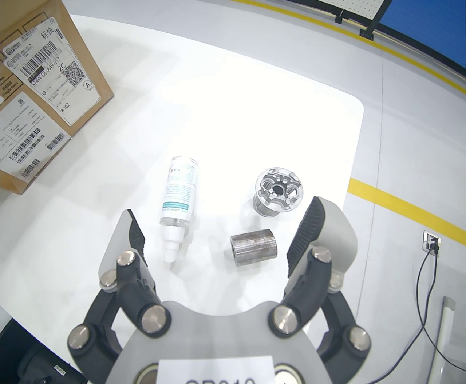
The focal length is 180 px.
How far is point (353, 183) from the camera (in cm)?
94.9
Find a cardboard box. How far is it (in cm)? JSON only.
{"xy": [52, 84], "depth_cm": 22.4}
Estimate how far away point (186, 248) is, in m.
0.236
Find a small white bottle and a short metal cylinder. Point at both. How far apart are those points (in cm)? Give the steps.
Small white bottle: pixel (182, 182), depth: about 22.4 cm
Short metal cylinder: pixel (251, 247), depth: about 20.6 cm
Difference across the image: about 11.5 cm
Depth difference = 22.4 - 20.6 = 1.8 cm
Total distance = sqrt(difference across the image^2 + depth difference^2) = sqrt(11.5^2 + 1.8^2) = 11.6 cm
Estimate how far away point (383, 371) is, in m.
0.630
